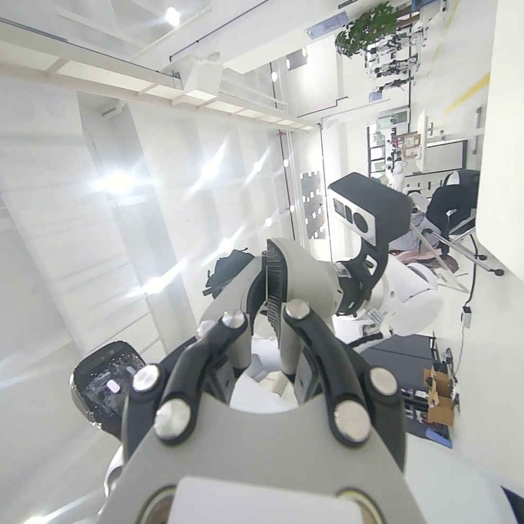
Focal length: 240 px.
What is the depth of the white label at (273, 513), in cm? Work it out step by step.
Physical span: about 3.6 cm
Edges: (170, 513), (360, 513)
Apparent span = 360 - 170 = 190 px
Depth = focal length * physical span / apparent span = 240 * 3.6 / 190 = 4.5 cm
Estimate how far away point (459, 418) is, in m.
3.21
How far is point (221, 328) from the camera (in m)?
0.09
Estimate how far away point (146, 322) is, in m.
5.11
